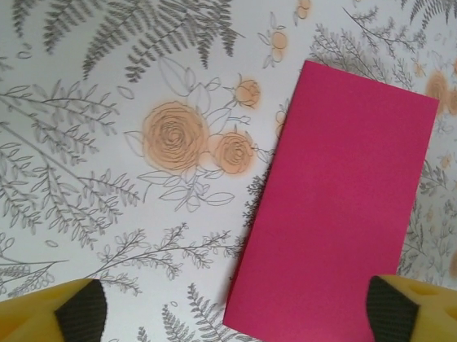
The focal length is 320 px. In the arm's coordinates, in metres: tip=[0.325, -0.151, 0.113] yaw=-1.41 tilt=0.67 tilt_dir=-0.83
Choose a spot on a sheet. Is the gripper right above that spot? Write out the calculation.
Sheet: at (340, 216)
Spot straight below the gripper: (136, 223)
Offset right in the image ~ 0.122 m
Offset up in the image ~ -0.007 m, after correcting for the viewing angle (in raw pixels, the point is above the landing spot)
Image right, in the arm's axes = (cos(yaw), sin(yaw)) = (cos(-1.41), sin(-1.41)) = (0.160, -0.987)
Image up, in the arm's axes = (-sin(yaw), cos(yaw)) = (0.987, 0.160)
Move = offset right * image right + offset up * image up = 0.122 * (0.160, -0.987) + (-0.007) * (0.987, 0.160) = (0.013, -0.122) m
New position = tip + move = (0.325, -0.151) + (0.013, -0.122) = (0.338, -0.273) m
Distance to move = sqrt(0.013**2 + (-0.122)**2) = 0.123 m
Lined up (within 0.02 m)? 0.123 >= 0.02, so no
